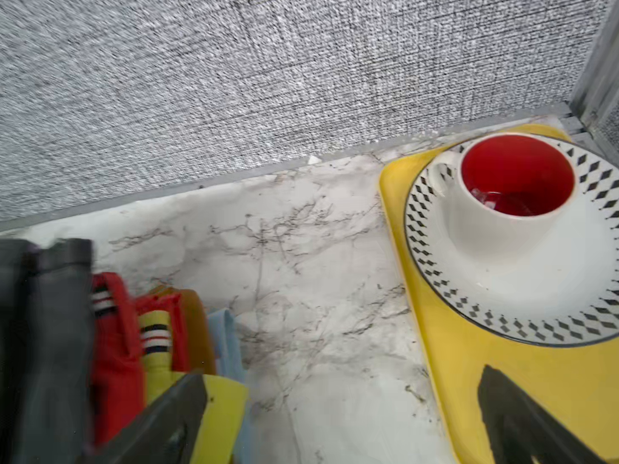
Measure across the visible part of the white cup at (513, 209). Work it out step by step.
Real size ≈ 9.8 cm
Edge pixels: (488, 135), (528, 251)
Size in pixels = √((528 - 488)² + (251 - 135)²) = 123 px
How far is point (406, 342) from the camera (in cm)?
26.1
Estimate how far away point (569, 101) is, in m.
0.387
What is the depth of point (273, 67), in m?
0.330
